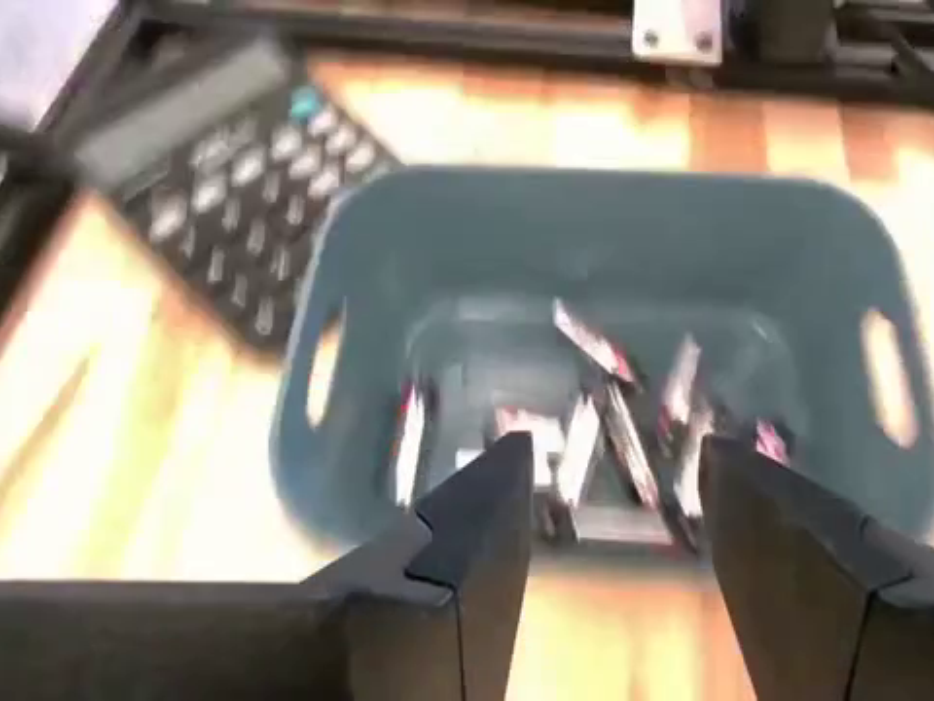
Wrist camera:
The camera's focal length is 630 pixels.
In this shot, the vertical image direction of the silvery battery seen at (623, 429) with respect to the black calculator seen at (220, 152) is down.
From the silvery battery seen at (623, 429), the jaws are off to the left as seen in the photo.
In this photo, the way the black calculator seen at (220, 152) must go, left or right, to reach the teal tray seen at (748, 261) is right.
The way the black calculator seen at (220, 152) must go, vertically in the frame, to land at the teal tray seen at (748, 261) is down.
